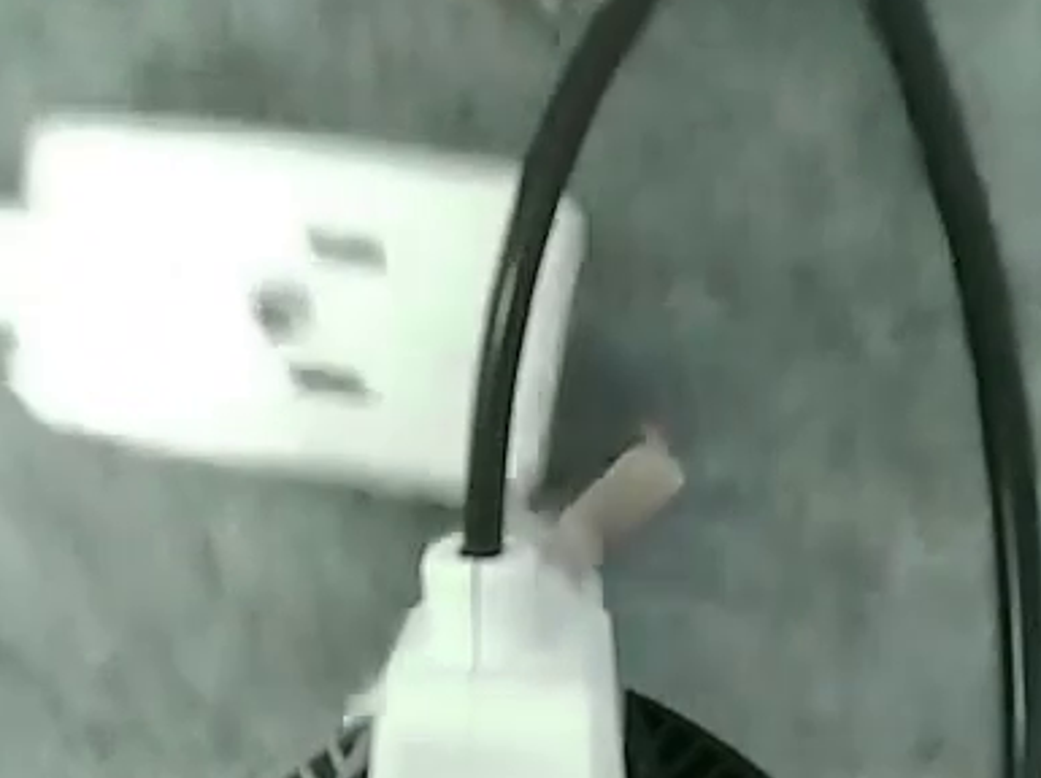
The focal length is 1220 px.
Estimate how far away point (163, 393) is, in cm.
11.1
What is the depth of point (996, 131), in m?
0.134
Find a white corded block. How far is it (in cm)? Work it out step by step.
Position in the image: (250, 298)
Opposite edges: (189, 454), (243, 129)
Size in the image = sqrt((243 - 189)**2 + (454 - 129)**2) = 329 px
Real size ~ 2.9 cm
Depth = focal length * real size / size in the image = 1220 * 2.9 / 329 = 10.8 cm
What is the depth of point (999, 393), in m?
0.139
